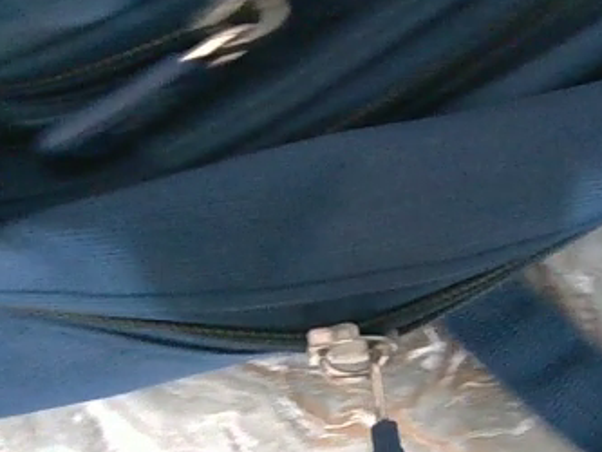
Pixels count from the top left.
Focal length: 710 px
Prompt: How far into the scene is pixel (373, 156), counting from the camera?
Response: 4.3 inches.

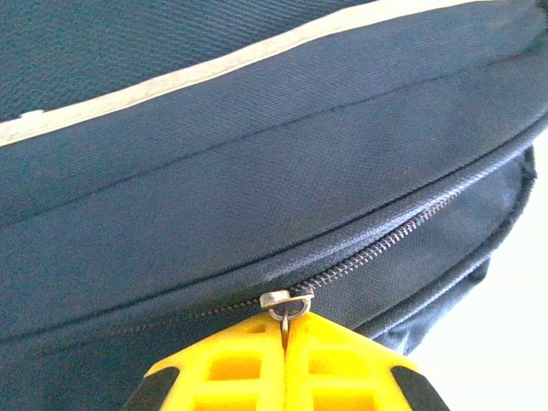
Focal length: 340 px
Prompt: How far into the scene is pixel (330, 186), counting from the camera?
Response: 3.7 inches.

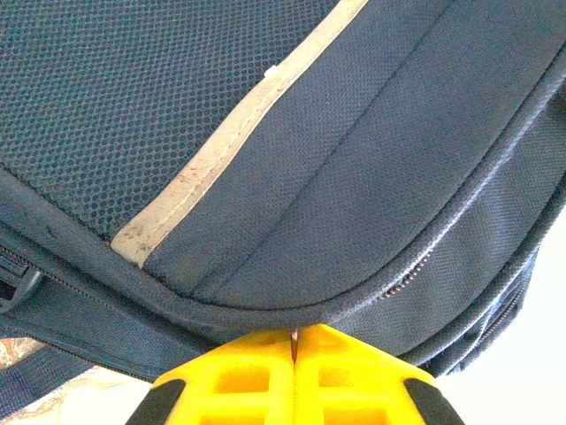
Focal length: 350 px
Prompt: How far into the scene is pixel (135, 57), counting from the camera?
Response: 3.4 inches.

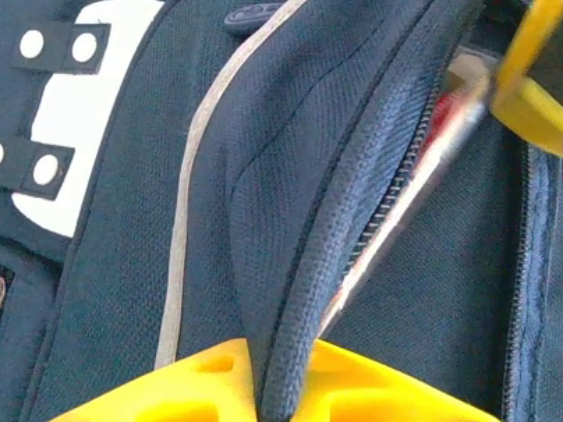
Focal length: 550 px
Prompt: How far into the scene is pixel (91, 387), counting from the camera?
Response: 7.5 inches.

